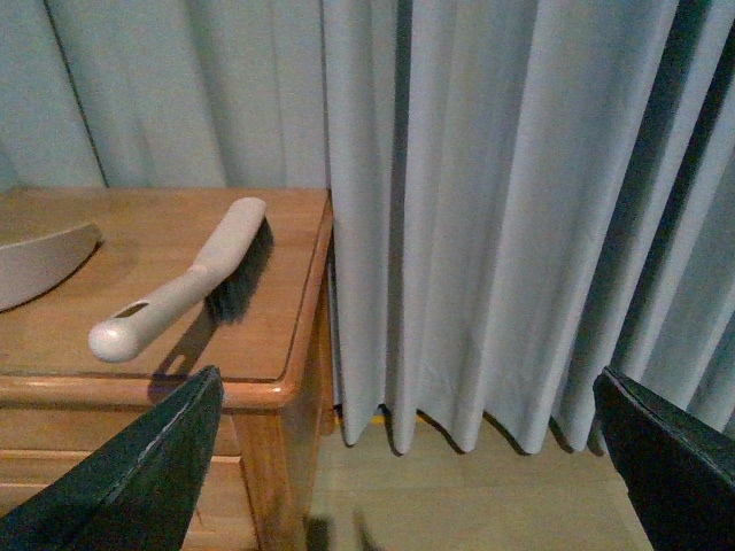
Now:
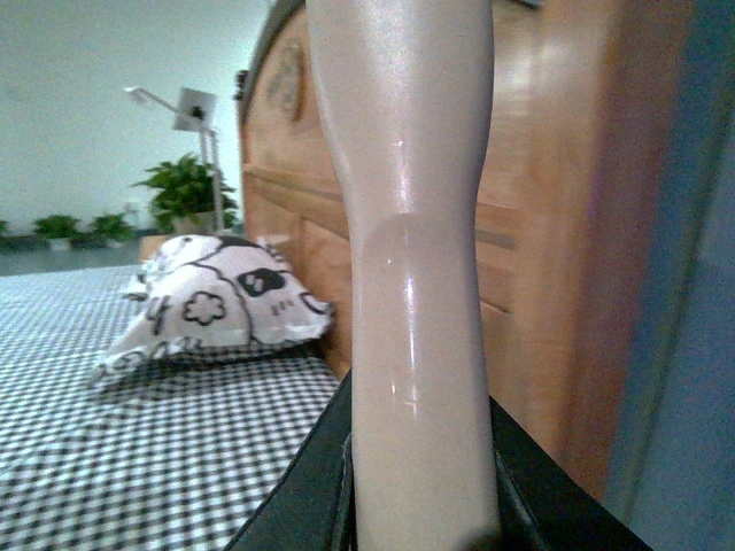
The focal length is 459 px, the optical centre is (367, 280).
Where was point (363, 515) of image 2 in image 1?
moved
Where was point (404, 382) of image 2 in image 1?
moved
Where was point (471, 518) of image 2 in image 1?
moved
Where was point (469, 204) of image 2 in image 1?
moved
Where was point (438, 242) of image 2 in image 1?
moved
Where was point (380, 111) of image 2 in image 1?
moved
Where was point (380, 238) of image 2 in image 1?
moved
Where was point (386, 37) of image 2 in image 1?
moved
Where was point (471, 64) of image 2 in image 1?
moved
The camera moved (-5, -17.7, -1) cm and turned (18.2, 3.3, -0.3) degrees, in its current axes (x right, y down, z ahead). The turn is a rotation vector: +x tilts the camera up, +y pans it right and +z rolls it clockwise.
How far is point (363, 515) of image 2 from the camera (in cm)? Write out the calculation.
In image 1: it moved, so can't triangulate
Depth ≈ 7.1 cm
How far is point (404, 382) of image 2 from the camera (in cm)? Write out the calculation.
In image 1: it moved, so can't triangulate
Depth ≈ 7.2 cm
